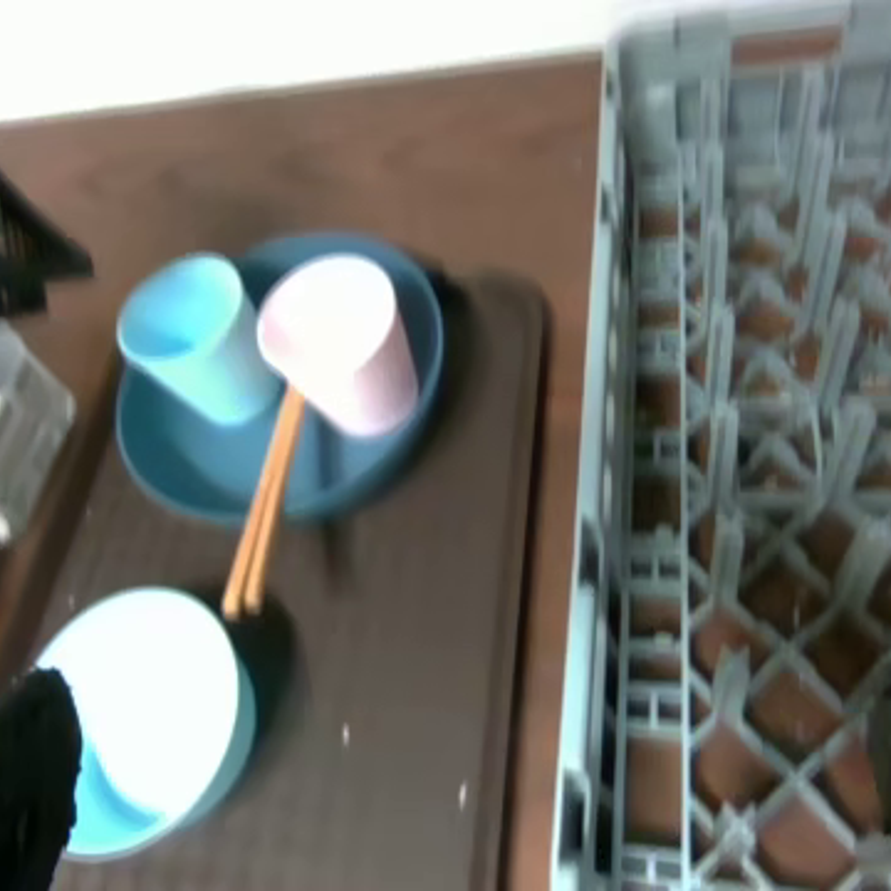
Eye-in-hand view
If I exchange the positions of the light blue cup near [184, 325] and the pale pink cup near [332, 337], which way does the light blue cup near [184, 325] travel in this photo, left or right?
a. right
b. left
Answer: a.
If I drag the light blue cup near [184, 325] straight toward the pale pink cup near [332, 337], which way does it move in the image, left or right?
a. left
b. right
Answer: b.
